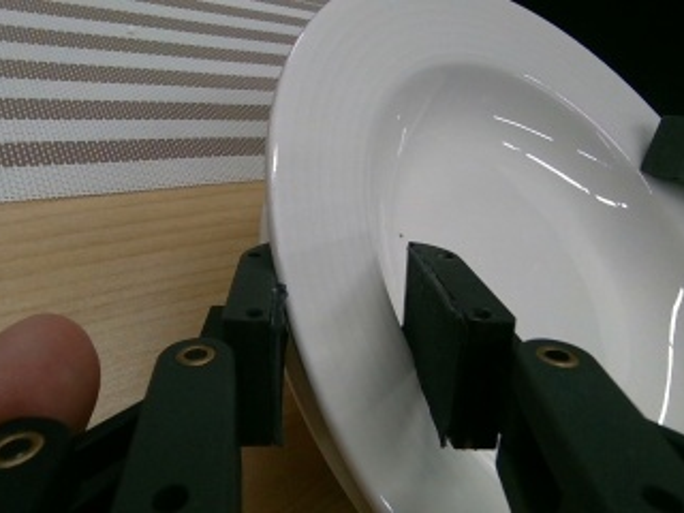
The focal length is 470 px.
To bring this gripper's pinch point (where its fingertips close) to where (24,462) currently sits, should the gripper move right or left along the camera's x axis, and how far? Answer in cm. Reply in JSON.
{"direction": "left", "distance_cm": 3.6}

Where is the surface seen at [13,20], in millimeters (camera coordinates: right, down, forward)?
(-135, -97, 180)

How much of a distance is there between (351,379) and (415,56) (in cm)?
10.1

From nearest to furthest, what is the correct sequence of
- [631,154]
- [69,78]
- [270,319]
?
1. [270,319]
2. [69,78]
3. [631,154]

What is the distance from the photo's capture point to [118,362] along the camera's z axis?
0.12m

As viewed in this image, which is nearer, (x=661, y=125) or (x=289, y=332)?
(x=289, y=332)

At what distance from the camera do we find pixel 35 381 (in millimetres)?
61

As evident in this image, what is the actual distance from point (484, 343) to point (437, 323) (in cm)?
1.0

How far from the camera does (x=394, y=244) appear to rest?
5.30 inches

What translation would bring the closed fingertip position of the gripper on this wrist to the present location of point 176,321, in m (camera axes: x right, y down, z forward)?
(-0.052, 0.013, 0.026)

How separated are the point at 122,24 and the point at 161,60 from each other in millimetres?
28

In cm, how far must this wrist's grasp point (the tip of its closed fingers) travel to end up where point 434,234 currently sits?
5.1

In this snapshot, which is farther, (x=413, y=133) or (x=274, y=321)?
(x=413, y=133)

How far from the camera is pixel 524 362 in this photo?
0.223 ft

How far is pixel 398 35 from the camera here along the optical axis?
13.7cm

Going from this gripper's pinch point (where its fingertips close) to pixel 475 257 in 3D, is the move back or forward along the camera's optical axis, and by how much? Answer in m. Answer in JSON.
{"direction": "forward", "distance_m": 0.050}

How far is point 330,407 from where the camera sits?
0.08 meters

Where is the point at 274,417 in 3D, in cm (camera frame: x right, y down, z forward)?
(-1.1, 2.7, 7.6)

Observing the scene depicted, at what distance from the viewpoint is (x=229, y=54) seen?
24.1cm

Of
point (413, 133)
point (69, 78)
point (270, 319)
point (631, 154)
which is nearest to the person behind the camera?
point (270, 319)

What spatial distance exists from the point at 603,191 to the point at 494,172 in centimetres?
5.1

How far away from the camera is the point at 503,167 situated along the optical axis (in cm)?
18.5

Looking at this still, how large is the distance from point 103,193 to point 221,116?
0.07 m

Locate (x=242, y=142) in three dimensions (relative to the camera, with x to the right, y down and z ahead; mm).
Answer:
(-44, -51, 204)

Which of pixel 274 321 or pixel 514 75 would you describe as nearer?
pixel 274 321

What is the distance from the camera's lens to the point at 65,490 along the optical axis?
50 millimetres

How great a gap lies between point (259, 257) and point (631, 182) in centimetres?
17.3
